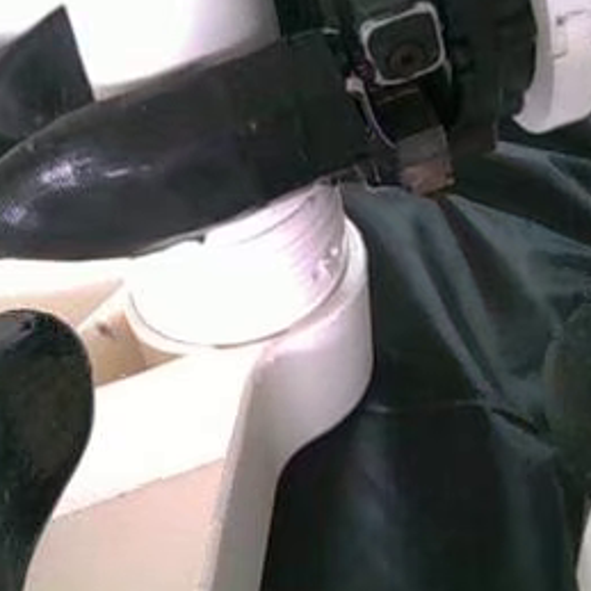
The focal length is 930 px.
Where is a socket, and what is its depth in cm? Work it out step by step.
Position in the image: (249, 293)
Opposite edges: (137, 330), (348, 238)
Size in pixels = sqrt((348 - 137)^2 + (330 - 238)^2) = 230 px
Actual size: about 5.8 cm
Depth = focal length * actual size / size in pixels = 930 * 5.8 / 230 = 23.5 cm
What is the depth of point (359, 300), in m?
0.231
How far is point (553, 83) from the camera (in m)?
0.152
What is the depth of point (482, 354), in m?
0.264
